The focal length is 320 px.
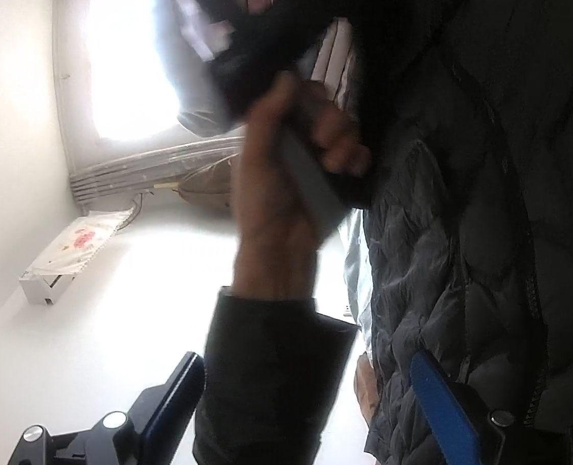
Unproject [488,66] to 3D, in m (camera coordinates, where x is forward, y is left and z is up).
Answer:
(0.154, -0.126, 0.115)

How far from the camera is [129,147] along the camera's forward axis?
2339 mm

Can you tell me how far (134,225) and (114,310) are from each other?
3.147 feet

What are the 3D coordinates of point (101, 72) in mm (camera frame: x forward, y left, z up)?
(2095, 1572, 1415)

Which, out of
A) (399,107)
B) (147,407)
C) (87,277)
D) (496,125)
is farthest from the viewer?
(87,277)

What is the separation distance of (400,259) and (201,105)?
50.7 centimetres

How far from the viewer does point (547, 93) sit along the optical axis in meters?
0.106

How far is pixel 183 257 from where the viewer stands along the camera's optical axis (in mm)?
1916

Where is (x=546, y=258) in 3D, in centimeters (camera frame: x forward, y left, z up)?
(11.9, -12.9, -0.8)

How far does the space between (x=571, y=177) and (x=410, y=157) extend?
17.0cm

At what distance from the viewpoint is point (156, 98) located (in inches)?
86.07

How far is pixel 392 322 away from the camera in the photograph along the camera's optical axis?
304 millimetres

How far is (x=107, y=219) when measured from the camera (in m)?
2.103

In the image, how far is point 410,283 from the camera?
263mm

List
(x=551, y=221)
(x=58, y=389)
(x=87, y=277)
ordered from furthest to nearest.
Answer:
1. (x=87, y=277)
2. (x=58, y=389)
3. (x=551, y=221)

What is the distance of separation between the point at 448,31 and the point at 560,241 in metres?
0.186

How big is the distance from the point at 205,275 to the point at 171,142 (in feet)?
3.909

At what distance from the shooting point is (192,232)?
2154 mm

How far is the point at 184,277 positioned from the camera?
175.9 centimetres

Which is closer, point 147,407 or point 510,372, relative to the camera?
point 147,407

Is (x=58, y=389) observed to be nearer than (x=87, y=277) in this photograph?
Yes

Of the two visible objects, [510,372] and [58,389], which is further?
[58,389]

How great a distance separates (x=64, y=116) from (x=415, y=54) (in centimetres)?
309.1
